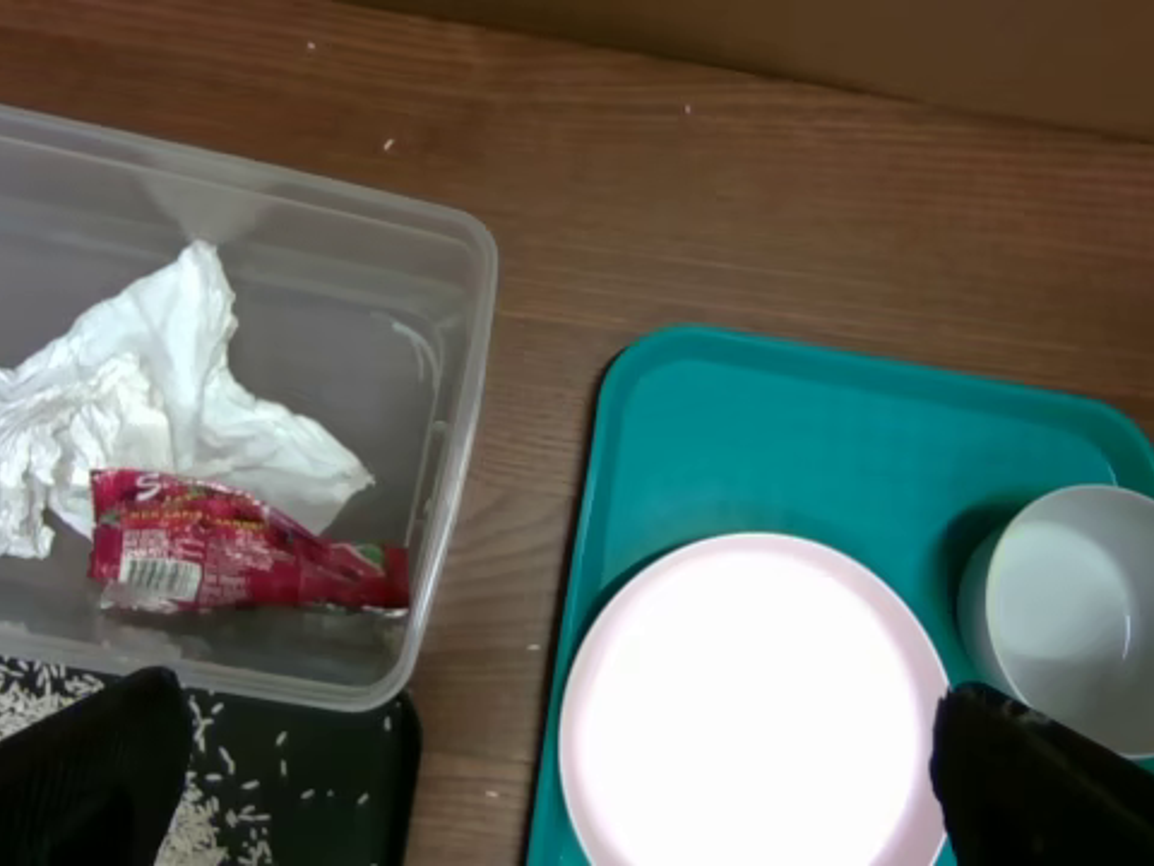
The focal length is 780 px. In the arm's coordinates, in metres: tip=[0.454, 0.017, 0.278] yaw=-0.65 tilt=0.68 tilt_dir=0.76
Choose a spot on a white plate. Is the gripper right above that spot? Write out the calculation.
White plate: at (758, 677)
Spot straight below the gripper: (485, 631)
Gap right in the image ≈ 0.130 m
Gap up in the image ≈ -0.022 m
Image right, in the arm's axes = (cos(yaw), sin(yaw)) = (cos(-0.65), sin(-0.65)) = (0.796, -0.605)
Image up, in the arm's axes = (-sin(yaw), cos(yaw)) = (0.605, 0.796)
Move = gap right × image right + gap up × image up = 0.130 × (0.796, -0.605) + (-0.022) × (0.605, 0.796) = (0.090, -0.096) m
New position = tip + move = (0.454, 0.017) + (0.090, -0.096) = (0.544, -0.079) m
Distance to move = √(0.090² + (-0.096)²) = 0.132 m
Lined up (within 0.02 m)? 0.132 ≥ 0.02, so no
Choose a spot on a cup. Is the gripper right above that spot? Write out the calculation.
Cup: at (1099, 614)
Spot straight below the gripper: (485, 631)
Gap right in the image ≈ 0.310 m
Gap up in the image ≈ 0.007 m
Image right, in the arm's axes = (cos(yaw), sin(yaw)) = (cos(-0.65), sin(-0.65)) = (0.796, -0.605)
Image up, in the arm's axes = (-sin(yaw), cos(yaw)) = (0.605, 0.796)
Move = gap right × image right + gap up × image up = 0.310 × (0.796, -0.605) + 0.007 × (0.605, 0.796) = (0.251, -0.182) m
New position = tip + move = (0.454, 0.017) + (0.251, -0.182) = (0.705, -0.165) m
Distance to move = √(0.251² + (-0.182)²) = 0.310 m
Lined up (within 0.02 m)? 0.310 ≥ 0.02, so no
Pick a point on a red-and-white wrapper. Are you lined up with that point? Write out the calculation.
Red-and-white wrapper: at (195, 549)
Spot straight below the gripper: (485, 631)
Gap right in the image ≈ -0.124 m
Gap up in the image ≈ 0.034 m
Image right, in the arm's axes = (cos(yaw), sin(yaw)) = (cos(-0.65), sin(-0.65)) = (0.796, -0.605)
Image up, in the arm's axes = (-sin(yaw), cos(yaw)) = (0.605, 0.796)
Move = gap right × image right + gap up × image up = -0.124 × (0.796, -0.605) + 0.034 × (0.605, 0.796) = (-0.078, 0.102) m
New position = tip + move = (0.454, 0.017) + (-0.078, 0.102) = (0.376, 0.119) m
Distance to move = √((-0.078)² + 0.102²) = 0.128 m
Lined up (within 0.02 m)? 0.128 ≥ 0.02, so no
